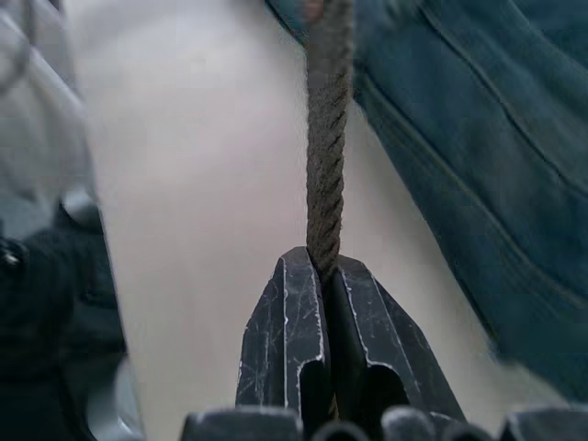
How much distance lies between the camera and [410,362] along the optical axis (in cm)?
6.1

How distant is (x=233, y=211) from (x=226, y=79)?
0.349 ft

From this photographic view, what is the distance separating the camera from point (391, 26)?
7.50 inches

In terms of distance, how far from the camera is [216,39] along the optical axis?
0.919 ft

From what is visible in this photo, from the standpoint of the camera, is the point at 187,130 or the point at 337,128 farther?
the point at 187,130

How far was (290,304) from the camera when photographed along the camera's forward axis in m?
0.068

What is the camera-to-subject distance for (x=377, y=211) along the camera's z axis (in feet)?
0.639

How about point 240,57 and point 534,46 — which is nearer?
point 534,46

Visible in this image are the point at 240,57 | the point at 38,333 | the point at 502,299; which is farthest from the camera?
the point at 38,333

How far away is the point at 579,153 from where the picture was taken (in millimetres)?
163

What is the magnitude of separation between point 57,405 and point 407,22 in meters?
0.480

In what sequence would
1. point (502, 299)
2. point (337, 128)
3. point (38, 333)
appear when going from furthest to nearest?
point (38, 333), point (502, 299), point (337, 128)

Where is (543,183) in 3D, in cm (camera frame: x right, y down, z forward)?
(11.3, -1.6, 16.1)

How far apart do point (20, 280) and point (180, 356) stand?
0.283 metres

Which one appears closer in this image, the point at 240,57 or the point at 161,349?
the point at 161,349

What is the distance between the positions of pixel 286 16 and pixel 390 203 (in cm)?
14.2

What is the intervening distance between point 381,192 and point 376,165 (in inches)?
0.66

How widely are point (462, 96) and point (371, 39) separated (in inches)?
2.30

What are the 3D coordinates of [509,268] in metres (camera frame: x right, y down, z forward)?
(0.091, 0.022, 0.150)

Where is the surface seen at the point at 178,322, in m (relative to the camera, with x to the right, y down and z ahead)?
(-0.066, 0.061, 0.208)

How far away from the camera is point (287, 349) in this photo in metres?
0.059

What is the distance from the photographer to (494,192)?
162 mm

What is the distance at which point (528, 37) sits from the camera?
0.186 m
